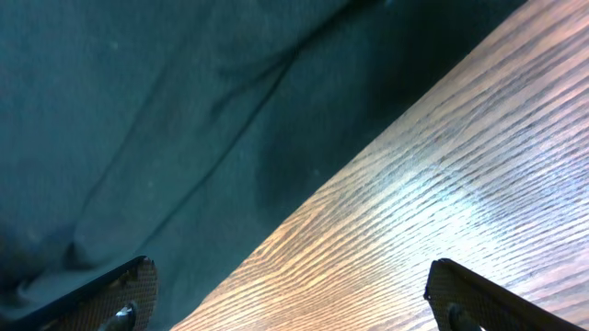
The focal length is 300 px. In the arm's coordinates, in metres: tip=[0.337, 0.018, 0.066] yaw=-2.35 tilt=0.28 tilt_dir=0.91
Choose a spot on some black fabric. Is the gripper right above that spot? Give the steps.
Black fabric: at (190, 107)
Where the gripper would land: (331, 170)
Gap right in the picture ≈ -0.082 m
Gap up in the picture ≈ 0.027 m
Picture right, in the arm's axes = (cos(yaw), sin(yaw)) = (cos(-2.35), sin(-2.35)) = (-0.703, -0.711)
Picture up, in the arm's axes = (-sin(yaw), cos(yaw)) = (0.711, -0.703)
Move = gap right × picture right + gap up × picture up = -0.082 × (-0.703, -0.711) + 0.027 × (0.711, -0.703) = (0.077, 0.039) m
Goal = tip + move = (0.337, 0.018) + (0.077, 0.039) = (0.414, 0.057) m
Length of the move = √(0.077² + 0.039²) = 0.086 m
Lined up (within 0.02 m)? 0.086 ≥ 0.02, so no
